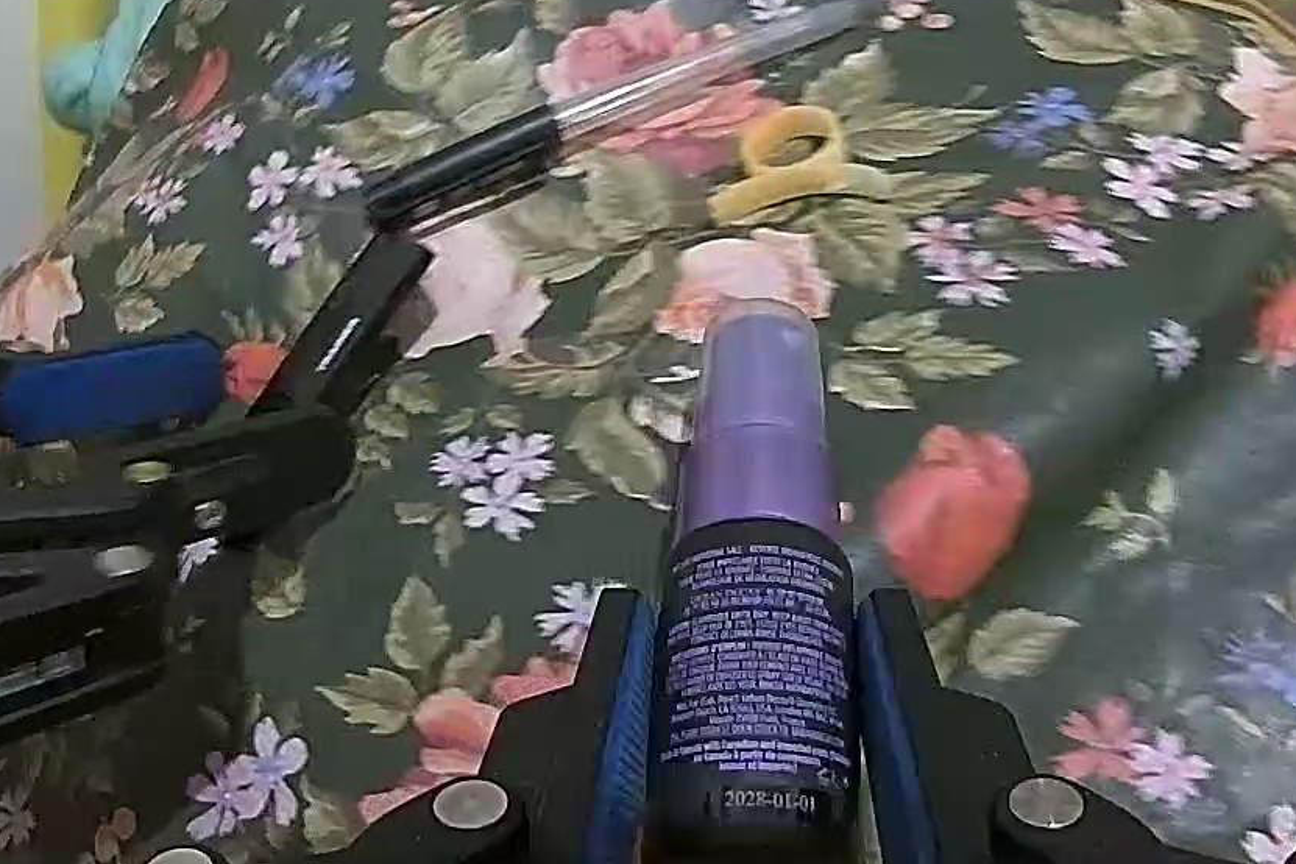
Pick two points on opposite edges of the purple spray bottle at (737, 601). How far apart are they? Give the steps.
Physical size ~ 2.2 cm
Edge pixels: (665, 601), (855, 601)
Size in the image = 855 - 665 = 190 px
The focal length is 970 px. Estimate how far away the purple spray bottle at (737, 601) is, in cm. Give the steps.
Depth = focal length * physical size / size in the image = 970 * 2.2 / 190 = 11.2 cm
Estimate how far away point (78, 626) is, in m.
0.092
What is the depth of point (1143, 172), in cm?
18.5
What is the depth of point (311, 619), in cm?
16.0
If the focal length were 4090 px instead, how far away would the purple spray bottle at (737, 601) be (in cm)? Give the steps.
Depth = focal length * physical size / size in the image = 4090 * 2.2 / 190 = 47.4 cm
